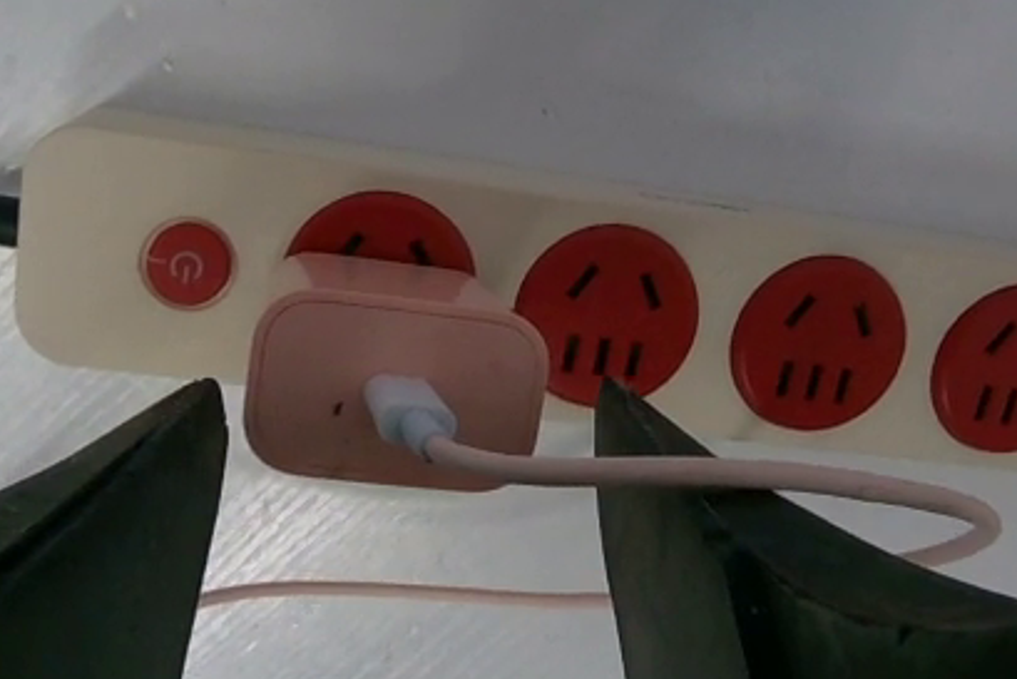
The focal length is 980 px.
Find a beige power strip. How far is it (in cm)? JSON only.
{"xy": [118, 177], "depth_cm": 17.4}
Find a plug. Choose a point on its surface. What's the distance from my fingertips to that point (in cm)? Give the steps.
Where the fingertips would meet: at (404, 412), depth ≈ 14.9 cm
Plug: at (346, 322), depth ≈ 13.7 cm
Forward = object depth − fingertip depth = 13.7 − 14.9 = -1.2 cm
Right of the fingertips ≈ -0.8 cm
Down from the fingertips ≈ -1.4 cm
Straight-line distance = √(forward² + right² + down²) = √((-1.2)² + (-0.8)² + (-1.4)²) = 2.0 cm
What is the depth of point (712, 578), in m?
0.083
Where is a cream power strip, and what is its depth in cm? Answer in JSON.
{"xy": [759, 322], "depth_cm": 19.5}
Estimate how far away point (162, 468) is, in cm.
11.8
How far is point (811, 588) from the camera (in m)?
0.074
